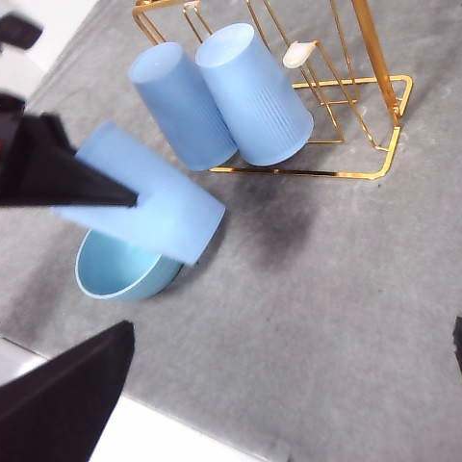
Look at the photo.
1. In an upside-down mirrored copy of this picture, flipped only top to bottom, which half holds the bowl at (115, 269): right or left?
left
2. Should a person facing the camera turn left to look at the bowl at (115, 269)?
no
